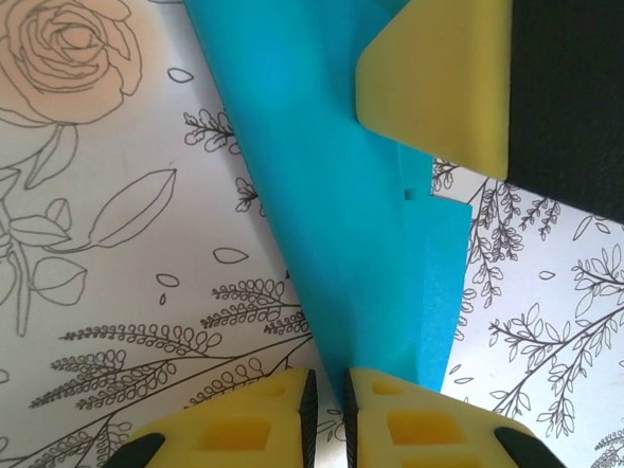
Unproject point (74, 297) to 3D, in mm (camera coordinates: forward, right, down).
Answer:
(79, -45, 12)

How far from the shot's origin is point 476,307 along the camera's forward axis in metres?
0.107

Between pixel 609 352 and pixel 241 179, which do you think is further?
pixel 609 352

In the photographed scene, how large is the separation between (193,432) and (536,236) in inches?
3.82

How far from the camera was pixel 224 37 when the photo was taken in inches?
3.09

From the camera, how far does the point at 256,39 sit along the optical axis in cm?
8.0

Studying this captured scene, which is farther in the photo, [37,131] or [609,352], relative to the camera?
[609,352]

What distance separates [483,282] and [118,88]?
95 millimetres

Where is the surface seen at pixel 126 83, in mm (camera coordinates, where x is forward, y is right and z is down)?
(78, -35, -29)

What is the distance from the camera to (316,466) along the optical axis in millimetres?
97

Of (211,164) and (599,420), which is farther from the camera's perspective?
(599,420)

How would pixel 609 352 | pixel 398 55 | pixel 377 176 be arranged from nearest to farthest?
pixel 398 55, pixel 377 176, pixel 609 352

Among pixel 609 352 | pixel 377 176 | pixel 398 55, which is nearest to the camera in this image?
pixel 398 55

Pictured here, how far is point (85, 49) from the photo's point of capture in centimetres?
7.6

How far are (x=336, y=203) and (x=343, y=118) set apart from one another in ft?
0.060

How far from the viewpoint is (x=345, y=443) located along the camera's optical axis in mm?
99

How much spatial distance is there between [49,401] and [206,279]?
37 mm

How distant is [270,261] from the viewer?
8.9 cm

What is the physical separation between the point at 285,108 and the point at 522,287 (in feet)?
0.260

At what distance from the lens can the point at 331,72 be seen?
0.086 meters

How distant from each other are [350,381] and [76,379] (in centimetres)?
5.3

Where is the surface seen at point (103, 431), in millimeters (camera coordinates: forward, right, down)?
(82, -42, 39)

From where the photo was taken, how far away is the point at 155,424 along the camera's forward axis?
6.8 centimetres
